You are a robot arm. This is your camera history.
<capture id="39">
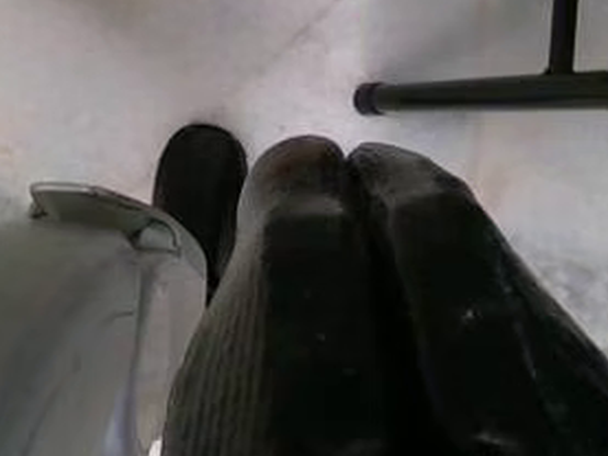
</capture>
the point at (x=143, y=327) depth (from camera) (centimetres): 30.4
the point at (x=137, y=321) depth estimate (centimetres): 29.1
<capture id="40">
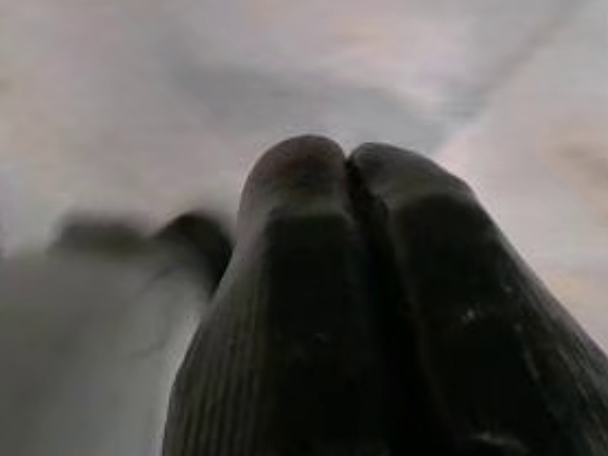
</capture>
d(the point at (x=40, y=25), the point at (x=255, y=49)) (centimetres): 16.4
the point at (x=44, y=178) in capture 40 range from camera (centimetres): 65.2
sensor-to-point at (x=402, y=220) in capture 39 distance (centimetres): 7.5
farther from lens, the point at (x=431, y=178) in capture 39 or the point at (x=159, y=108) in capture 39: point at (x=159, y=108) in capture 39
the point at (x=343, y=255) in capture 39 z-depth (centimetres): 7.1
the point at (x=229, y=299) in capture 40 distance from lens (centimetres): 6.9
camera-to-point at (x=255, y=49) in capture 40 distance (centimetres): 64.1
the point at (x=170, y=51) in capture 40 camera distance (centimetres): 64.2
